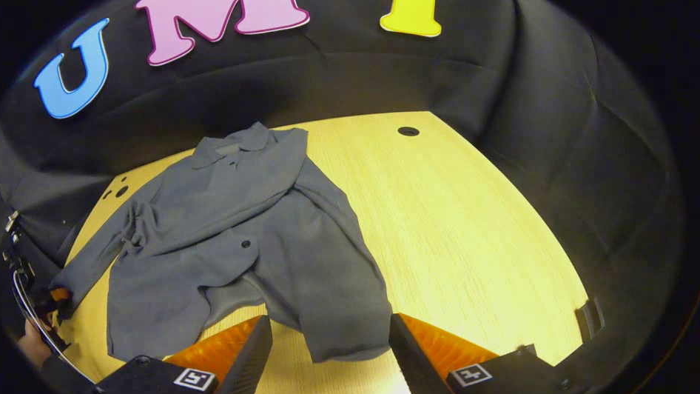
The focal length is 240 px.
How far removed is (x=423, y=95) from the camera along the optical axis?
2.019 feet

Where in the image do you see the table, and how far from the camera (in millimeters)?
[477, 242], 298 millimeters

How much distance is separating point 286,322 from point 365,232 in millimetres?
171

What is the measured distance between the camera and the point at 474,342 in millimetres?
189

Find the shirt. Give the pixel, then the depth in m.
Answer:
(262, 242), 0.307 m

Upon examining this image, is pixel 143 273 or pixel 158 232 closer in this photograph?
pixel 143 273

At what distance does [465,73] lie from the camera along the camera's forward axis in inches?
21.71

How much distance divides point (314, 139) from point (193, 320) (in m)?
0.49

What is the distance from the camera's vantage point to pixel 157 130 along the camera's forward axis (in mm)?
479

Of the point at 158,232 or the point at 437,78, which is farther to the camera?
the point at 437,78

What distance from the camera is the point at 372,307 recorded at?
0.22 metres

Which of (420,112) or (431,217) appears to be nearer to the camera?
(431,217)

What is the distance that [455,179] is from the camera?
1.354 ft

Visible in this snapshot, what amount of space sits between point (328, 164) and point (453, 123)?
0.48 m

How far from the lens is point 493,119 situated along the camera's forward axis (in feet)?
2.10

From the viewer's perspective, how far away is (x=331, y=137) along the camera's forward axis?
56.2cm

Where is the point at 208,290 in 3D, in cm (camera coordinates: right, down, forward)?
(-17.7, 13.2, 23.9)

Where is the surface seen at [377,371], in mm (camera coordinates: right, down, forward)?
(34, 191, 174)

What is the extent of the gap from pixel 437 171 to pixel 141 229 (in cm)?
56.8
